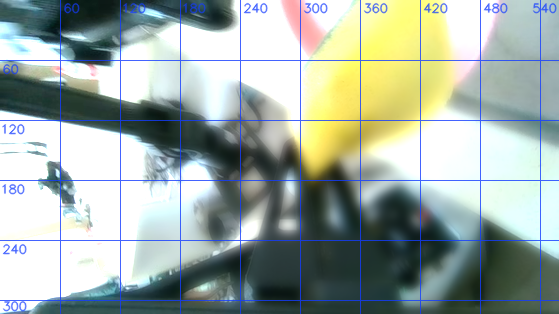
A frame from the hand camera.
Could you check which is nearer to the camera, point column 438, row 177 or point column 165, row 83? Point column 438, row 177
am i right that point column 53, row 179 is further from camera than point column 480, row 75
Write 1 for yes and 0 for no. 1
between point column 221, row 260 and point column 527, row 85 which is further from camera Point column 527, row 85
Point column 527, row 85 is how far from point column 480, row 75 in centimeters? 6.6 cm
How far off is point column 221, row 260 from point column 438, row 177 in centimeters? 28.3 cm
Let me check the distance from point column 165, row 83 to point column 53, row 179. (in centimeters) 127.9 cm
